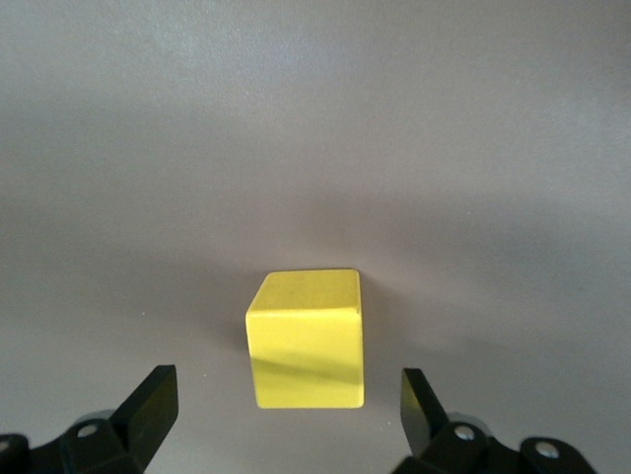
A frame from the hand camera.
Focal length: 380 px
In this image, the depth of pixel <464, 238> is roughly 7.6 in.
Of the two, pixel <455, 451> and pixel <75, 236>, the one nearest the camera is pixel <455, 451>.
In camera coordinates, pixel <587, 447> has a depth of 8.6 in.
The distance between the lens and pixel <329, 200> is 7.7 in.
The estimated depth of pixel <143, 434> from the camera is 4.8 in.
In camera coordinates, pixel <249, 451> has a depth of 9.5 in.
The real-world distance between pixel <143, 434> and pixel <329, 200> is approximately 5.0 in.
